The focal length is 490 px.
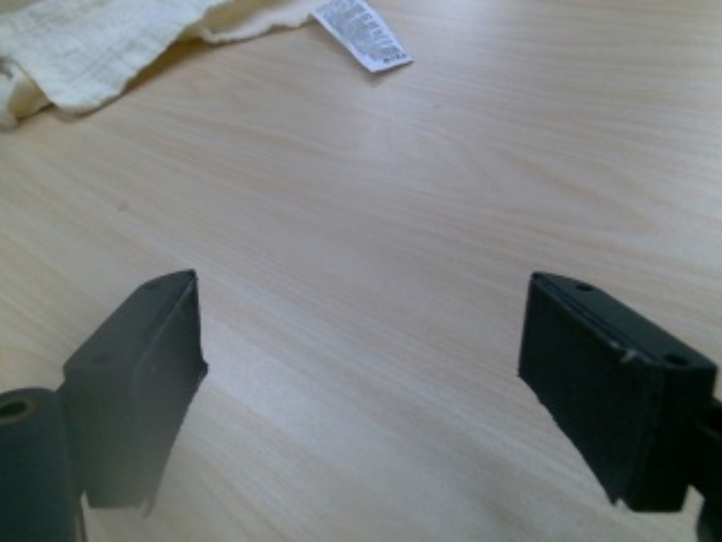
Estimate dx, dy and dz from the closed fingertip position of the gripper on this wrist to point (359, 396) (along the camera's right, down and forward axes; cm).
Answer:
(0.1, 3.2, 4.0)

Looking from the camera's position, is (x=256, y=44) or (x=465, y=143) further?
(x=256, y=44)

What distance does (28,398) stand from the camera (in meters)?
0.06

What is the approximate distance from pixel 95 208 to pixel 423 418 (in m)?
0.18

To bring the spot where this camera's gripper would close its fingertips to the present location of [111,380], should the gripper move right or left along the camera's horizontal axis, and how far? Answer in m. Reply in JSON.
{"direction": "left", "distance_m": 0.031}

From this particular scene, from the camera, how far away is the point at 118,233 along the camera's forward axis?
0.697 ft

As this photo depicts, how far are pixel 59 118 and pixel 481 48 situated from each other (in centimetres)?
25.4

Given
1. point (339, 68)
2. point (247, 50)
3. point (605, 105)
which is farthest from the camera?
point (247, 50)

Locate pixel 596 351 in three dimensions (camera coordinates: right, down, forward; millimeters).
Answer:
(36, 12, 78)

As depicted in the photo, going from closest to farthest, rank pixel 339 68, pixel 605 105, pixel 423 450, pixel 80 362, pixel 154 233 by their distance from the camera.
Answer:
1. pixel 80 362
2. pixel 423 450
3. pixel 154 233
4. pixel 605 105
5. pixel 339 68

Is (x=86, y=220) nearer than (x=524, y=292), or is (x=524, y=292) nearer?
(x=524, y=292)

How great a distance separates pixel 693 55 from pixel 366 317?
0.21m

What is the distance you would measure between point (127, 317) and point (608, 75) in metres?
0.25

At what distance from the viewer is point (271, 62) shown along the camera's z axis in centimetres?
29.8

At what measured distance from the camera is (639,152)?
0.21 metres

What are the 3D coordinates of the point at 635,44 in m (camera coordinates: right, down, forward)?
(0.139, -0.116, 0.262)

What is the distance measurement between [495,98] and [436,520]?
0.640 feet

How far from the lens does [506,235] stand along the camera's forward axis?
0.19 m

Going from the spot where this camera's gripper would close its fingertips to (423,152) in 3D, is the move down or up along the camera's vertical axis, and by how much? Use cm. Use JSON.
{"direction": "up", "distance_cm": 6.0}

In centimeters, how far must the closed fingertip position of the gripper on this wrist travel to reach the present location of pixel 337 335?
5.7

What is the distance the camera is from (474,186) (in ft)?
0.68

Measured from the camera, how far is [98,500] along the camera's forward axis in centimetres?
6.6

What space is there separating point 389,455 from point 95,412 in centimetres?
9.5

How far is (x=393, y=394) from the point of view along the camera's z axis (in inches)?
5.98

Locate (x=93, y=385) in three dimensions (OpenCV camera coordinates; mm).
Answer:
(-35, 15, 62)

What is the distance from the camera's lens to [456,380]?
0.502ft

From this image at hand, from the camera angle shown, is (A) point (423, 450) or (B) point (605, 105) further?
(B) point (605, 105)
